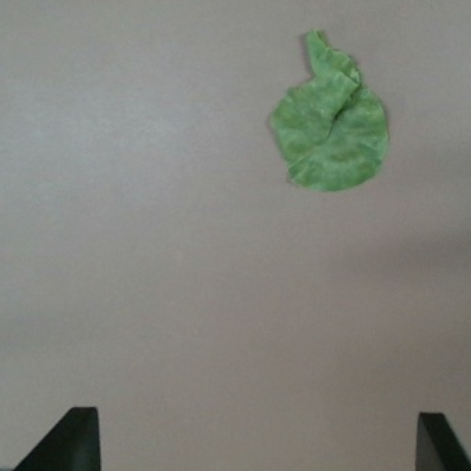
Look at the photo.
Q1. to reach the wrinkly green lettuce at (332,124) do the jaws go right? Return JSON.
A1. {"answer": true}

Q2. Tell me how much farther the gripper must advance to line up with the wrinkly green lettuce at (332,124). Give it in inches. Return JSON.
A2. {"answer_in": 14.0}

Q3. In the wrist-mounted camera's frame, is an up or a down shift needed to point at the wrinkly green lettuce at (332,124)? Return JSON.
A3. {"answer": "up"}

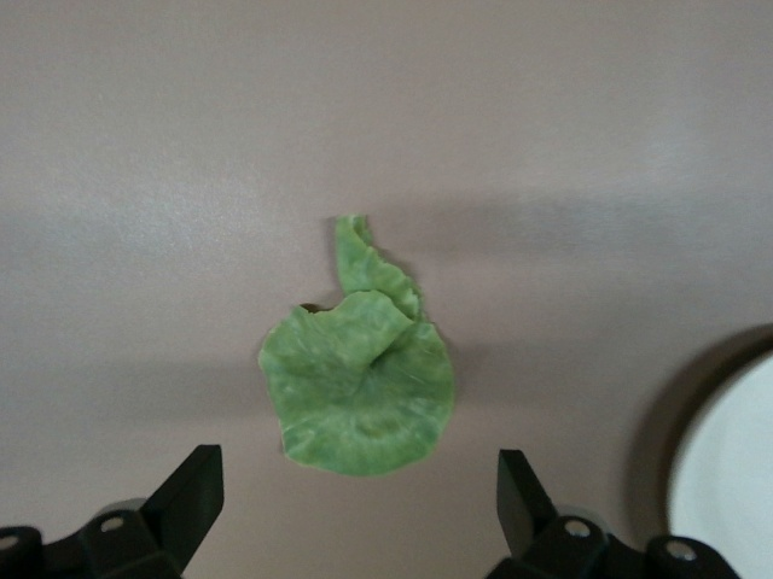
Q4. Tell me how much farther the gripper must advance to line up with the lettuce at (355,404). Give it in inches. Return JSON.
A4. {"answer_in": 3.9}

